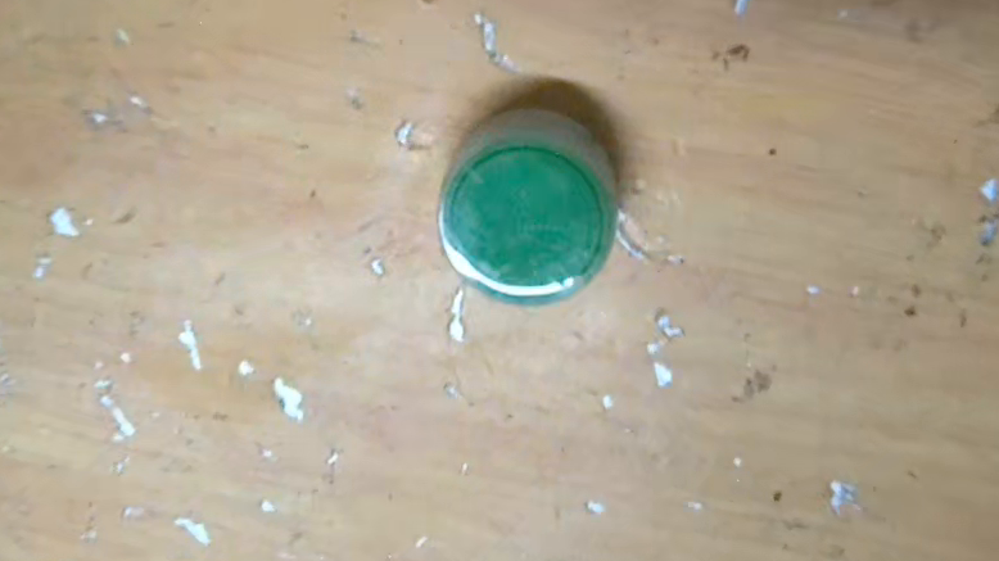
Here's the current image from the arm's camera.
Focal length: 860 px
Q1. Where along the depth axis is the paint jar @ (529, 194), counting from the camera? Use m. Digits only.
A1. 0.153

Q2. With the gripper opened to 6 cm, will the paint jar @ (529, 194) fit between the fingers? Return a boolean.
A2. True

